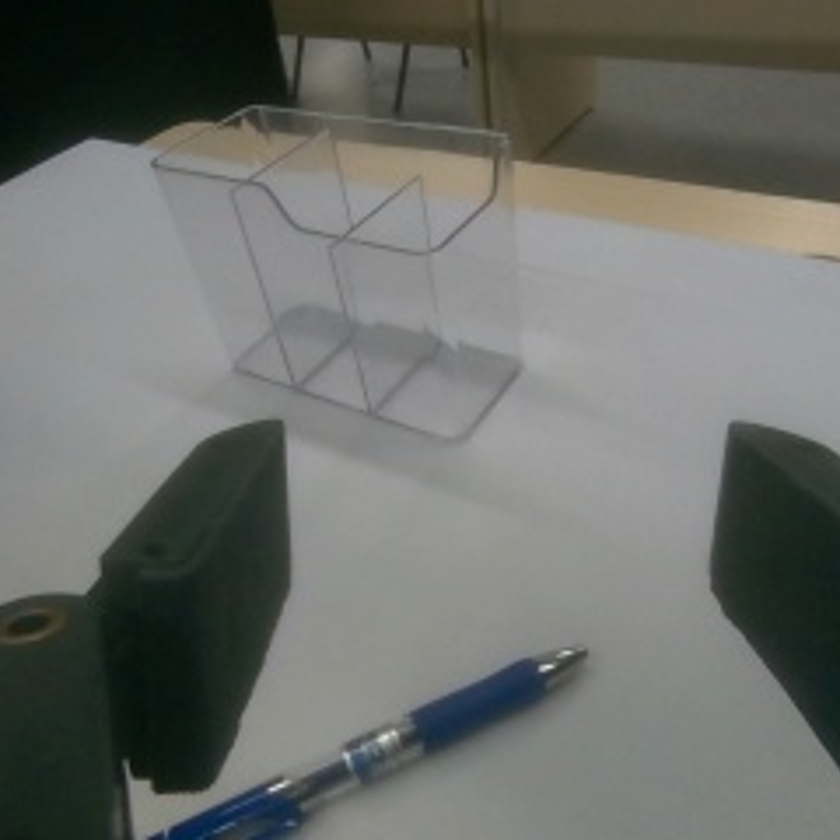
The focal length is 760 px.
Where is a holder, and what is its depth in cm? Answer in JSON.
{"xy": [411, 313], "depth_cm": 26.4}
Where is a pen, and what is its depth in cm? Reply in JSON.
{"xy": [313, 785], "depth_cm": 20.2}
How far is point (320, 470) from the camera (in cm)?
30.0
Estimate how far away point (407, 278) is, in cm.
25.2
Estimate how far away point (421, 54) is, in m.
2.757
